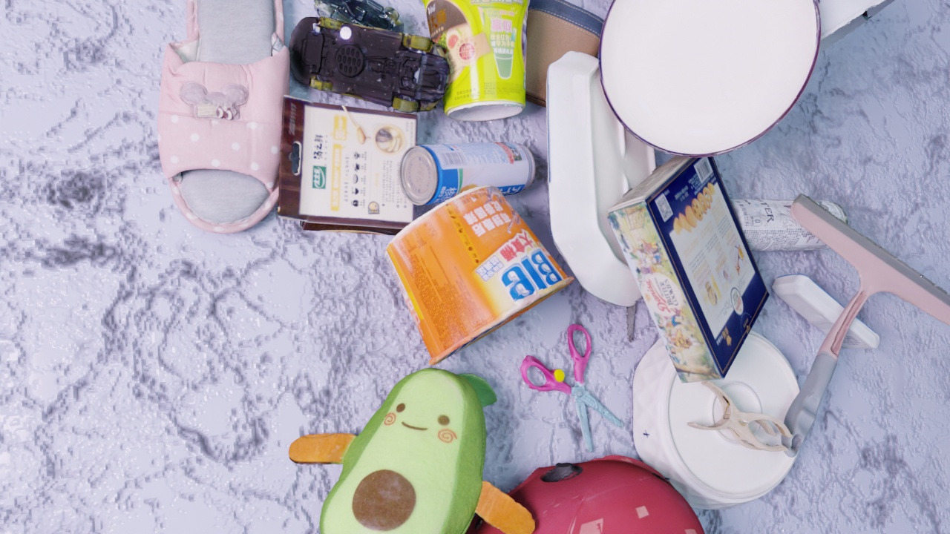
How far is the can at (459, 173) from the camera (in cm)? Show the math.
Edges: (400, 177), (535, 165)
Actual size parallel to the image plane ≈ 12.9 cm
Size in the image = √((535 − 400)² + (177 − 165)²) = 136 px
Focal length ≈ 680 px
Depth = focal length × actual size / size in the image = 680 × 12.9 / 136 = 64.5 cm
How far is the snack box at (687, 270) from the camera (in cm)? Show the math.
Edges: (649, 176), (730, 366)
Actual size parallel to the image plane ≈ 20.2 cm
Size in the image = √((730 − 649)² + (366 − 176)²) = 207 px
Depth = focal length × actual size / size in the image = 680 × 20.2 / 207 = 66.4 cm
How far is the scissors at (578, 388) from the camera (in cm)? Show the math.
Edges: (521, 364), (593, 452)
Actual size parallel to the image plane ≈ 11.6 cm
Size in the image = √((593 − 521)² + (452 − 364)²) = 114 px
Depth = focal length × actual size / size in the image = 680 × 11.6 / 114 = 69.2 cm
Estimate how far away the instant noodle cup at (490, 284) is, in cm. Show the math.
Edges: (429, 361), (573, 277)
Actual size parallel to the image plane ≈ 15.1 cm
Size in the image = √((573 − 429)² + (361 − 277)²) = 167 px
Depth = focal length × actual size / size in the image = 680 × 15.1 / 167 = 61.5 cm
